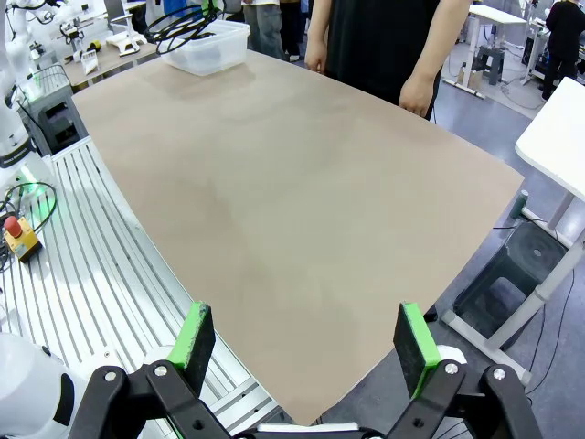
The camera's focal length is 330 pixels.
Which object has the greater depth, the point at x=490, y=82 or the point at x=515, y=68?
the point at x=515, y=68
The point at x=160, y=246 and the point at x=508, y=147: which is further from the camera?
the point at x=508, y=147
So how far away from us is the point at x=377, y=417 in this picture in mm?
985 mm
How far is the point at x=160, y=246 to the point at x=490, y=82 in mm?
3860 mm
